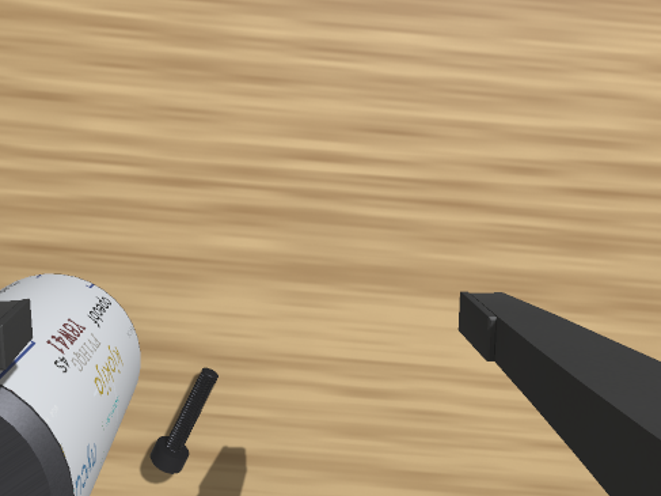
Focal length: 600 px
Question: Please find the distance between the bolt located at (174, 445) and the gripper's fingertips. Reply in plain English.
Answer: The bolt located at (174, 445) lies roughly 13.3 cm from the fingertips.

Question: My fingers vs the can located at (35, 413): how far apart, left to right? Reply in plain English.
Answer: The side offset from the fingertips to the can located at (35, 413) works out to 5.4 cm left.

Question: Left or right: which way must the jaws travel to line up with pixel (356, 21)? Reply in plain English.
Answer: With the gripper as reference, pixel (356, 21) sits to the right.

